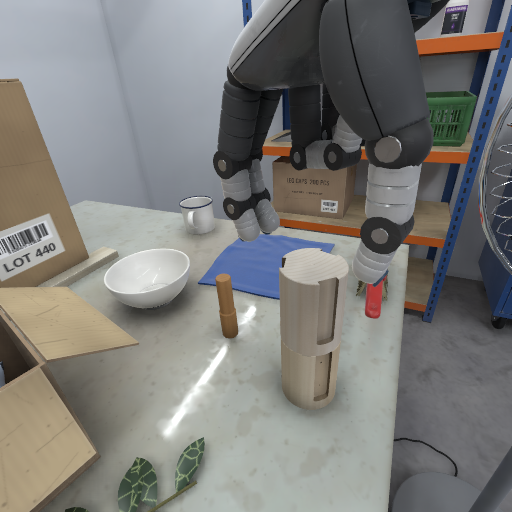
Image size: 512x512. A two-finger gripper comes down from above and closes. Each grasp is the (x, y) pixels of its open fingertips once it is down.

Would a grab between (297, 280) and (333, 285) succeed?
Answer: No

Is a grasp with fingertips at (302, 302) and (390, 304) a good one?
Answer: No

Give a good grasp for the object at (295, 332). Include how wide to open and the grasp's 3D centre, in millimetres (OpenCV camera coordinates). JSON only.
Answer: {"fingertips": [[271, 286], [357, 291]], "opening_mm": 90, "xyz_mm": [61, 35, 326]}

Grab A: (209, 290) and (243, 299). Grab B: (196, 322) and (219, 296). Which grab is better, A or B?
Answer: A

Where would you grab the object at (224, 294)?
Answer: [[210, 297], [240, 293]]

